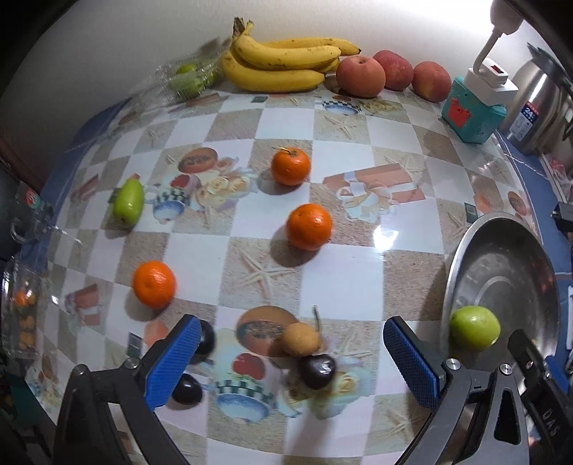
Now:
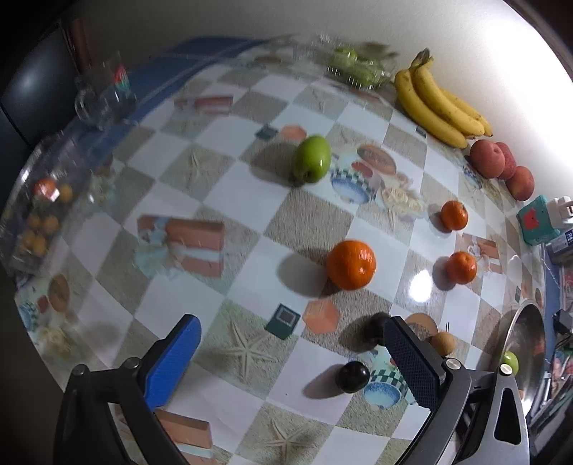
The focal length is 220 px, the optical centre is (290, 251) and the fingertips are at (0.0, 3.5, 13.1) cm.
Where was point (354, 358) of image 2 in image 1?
[188, 371]
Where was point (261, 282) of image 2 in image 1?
[118, 319]
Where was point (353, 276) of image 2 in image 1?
[143, 297]
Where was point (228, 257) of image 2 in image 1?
[101, 307]
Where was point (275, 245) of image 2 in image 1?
[122, 287]
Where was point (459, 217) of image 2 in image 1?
[287, 167]
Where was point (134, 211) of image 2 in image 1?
[61, 295]
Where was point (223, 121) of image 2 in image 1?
[92, 200]
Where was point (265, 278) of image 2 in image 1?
[119, 315]
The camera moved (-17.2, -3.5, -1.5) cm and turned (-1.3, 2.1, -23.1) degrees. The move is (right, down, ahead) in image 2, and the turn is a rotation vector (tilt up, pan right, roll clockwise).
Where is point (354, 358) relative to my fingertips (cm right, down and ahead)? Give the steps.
Same point in image 1: (188, 371)
Lens distortion: too large to triangulate
Estimated depth: about 16.3 cm
Right of the camera: about 5.4 cm
Down from the camera: about 9.0 cm
Offset = (right, down, depth) - fingertips = (5.4, 9.0, 16.3) - (0.0, 3.5, 13.1) = (5.4, 5.5, 3.2) cm
Between the fingers? no
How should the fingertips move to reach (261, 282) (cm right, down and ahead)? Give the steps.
Same point in image 1: (118, 319)
Lens distortion: too large to triangulate
Estimated depth: about 17.6 cm
Right of the camera = (x - centre x) * depth / focal length = (261 - 290) * 17.6 / 220 = -2.3 cm
Down from the camera = (y - centre y) * depth / focal length = (282 - 251) * 17.6 / 220 = 2.5 cm
Offset = (right, down, depth) - fingertips = (-2.3, 2.5, 17.6) - (0.0, 3.5, 13.1) = (-2.3, -1.0, 4.5) cm
Between the fingers? no
